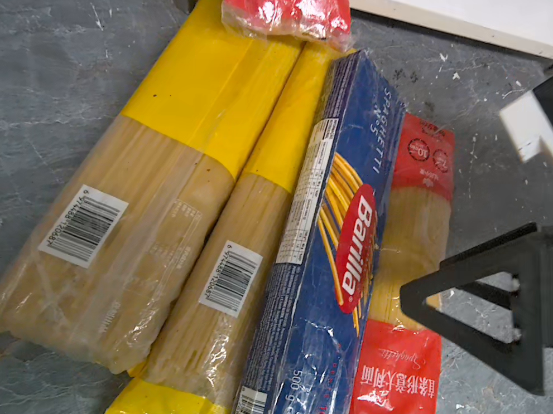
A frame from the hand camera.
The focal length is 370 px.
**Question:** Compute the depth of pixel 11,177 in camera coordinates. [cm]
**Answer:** 26.0

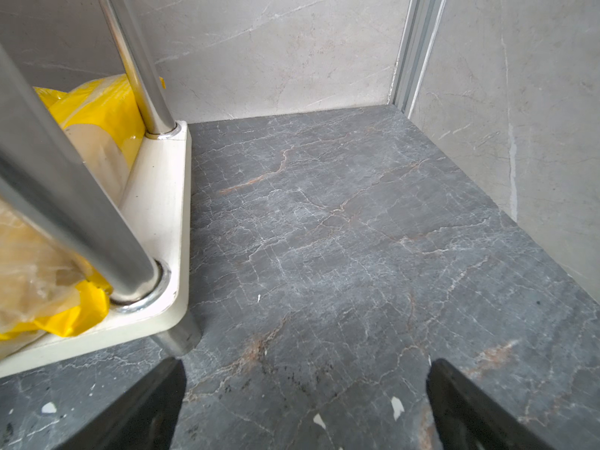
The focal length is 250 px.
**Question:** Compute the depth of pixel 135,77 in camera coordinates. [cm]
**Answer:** 20.1

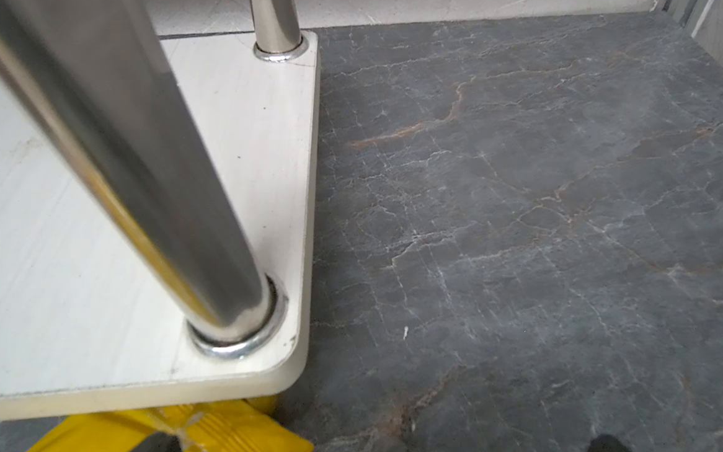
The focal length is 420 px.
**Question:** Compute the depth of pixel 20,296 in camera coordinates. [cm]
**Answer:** 14.8

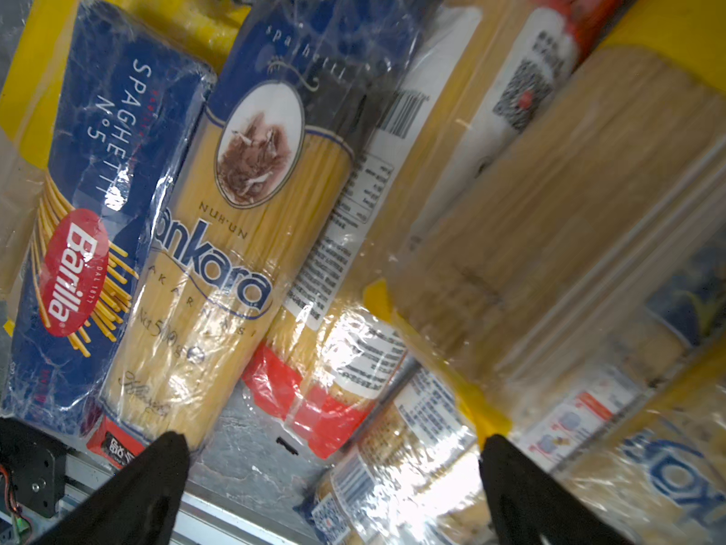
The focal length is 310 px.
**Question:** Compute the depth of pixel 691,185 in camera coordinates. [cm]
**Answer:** 11.7

